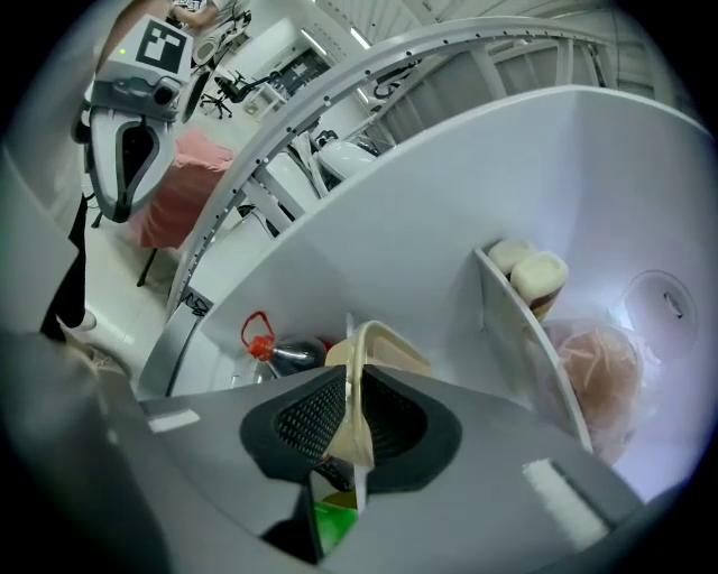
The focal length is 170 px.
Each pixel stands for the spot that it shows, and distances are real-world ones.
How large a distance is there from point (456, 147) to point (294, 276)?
0.222 meters

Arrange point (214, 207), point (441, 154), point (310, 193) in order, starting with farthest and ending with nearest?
point (310, 193) → point (214, 207) → point (441, 154)

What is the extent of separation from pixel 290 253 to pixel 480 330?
42.1cm

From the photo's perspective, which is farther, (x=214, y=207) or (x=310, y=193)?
(x=310, y=193)

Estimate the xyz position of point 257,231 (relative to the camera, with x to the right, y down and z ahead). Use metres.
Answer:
(-0.476, -0.240, 0.718)

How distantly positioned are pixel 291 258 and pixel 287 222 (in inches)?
4.14

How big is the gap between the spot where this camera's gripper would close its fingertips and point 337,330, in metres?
0.192

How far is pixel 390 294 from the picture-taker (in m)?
0.238

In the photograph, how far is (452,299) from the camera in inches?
10.05

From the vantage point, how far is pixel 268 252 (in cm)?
18.2

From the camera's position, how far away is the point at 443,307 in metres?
0.268

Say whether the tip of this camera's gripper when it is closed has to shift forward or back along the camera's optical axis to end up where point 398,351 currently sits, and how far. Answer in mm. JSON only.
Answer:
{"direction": "forward", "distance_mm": 53}

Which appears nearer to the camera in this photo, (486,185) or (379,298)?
(486,185)

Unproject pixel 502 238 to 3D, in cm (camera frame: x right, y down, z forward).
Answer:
(18.6, -5.7, 17.6)

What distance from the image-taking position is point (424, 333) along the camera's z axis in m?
0.324

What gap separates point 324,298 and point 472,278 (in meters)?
0.220

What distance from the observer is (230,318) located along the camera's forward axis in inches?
10.30

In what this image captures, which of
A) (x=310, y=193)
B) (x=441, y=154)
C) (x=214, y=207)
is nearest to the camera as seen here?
(x=441, y=154)

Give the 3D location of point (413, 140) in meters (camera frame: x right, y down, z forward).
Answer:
(0.049, -0.125, 0.120)

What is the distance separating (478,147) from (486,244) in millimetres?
118

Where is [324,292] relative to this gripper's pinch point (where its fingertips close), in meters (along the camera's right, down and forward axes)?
(-0.038, -0.039, 0.122)

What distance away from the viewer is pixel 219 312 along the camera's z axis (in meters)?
0.250

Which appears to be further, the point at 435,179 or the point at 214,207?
the point at 214,207

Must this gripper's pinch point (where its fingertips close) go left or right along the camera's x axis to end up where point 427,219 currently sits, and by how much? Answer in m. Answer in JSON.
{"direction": "right", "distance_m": 0.080}

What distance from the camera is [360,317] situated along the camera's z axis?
272 mm

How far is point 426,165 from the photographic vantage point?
12.7 centimetres

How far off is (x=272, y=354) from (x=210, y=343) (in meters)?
0.225
